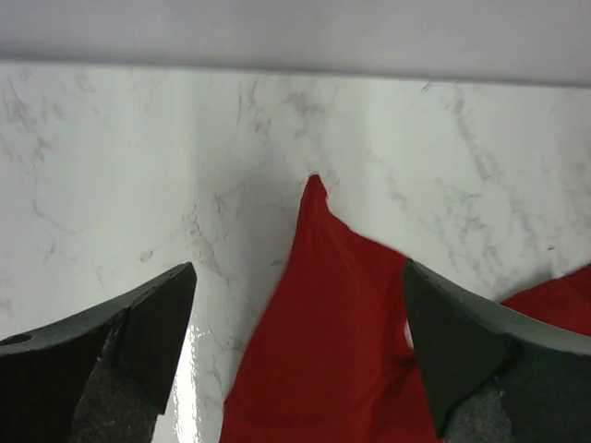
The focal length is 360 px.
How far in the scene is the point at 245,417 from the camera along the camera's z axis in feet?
1.02

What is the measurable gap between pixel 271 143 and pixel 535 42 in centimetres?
23.7

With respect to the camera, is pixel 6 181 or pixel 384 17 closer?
pixel 384 17

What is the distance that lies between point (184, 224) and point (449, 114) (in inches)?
10.94

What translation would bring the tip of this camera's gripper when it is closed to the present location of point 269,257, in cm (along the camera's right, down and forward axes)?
(-2.7, 1.3, 17.6)

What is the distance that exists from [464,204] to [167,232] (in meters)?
0.29

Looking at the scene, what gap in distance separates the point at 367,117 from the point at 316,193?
0.09 meters

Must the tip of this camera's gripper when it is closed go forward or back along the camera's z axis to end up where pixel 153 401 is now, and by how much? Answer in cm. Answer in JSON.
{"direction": "back", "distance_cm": 4.3}

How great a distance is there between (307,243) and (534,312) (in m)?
0.24

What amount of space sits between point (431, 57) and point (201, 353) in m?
0.33

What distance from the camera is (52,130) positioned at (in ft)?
0.95

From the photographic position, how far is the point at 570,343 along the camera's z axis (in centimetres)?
6.6

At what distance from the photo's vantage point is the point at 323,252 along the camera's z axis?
33.1cm

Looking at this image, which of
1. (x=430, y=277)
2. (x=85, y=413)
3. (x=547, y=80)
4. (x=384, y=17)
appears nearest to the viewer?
(x=85, y=413)

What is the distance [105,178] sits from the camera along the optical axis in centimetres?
29.8

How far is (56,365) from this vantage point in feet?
0.21

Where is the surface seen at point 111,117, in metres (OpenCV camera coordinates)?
(-0.158, -0.088, 0.299)

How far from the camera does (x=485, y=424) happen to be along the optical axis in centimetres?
8.2

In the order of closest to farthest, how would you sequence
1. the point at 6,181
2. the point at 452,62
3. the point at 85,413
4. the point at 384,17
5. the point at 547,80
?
the point at 85,413, the point at 384,17, the point at 6,181, the point at 452,62, the point at 547,80

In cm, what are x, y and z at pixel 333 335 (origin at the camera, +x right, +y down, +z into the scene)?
(3.0, 10.1, 32.5)

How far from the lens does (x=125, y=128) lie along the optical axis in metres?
0.30

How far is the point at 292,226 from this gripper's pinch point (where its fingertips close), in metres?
0.18

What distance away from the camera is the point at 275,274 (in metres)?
0.33

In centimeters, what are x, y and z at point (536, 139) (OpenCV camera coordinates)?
(25.2, -8.9, 38.4)

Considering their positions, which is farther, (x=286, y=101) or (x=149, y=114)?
(x=286, y=101)

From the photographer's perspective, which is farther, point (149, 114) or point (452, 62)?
point (452, 62)

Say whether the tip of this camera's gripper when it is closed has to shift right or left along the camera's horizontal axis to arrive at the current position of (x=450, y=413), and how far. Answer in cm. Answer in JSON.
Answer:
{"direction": "right", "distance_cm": 4.4}
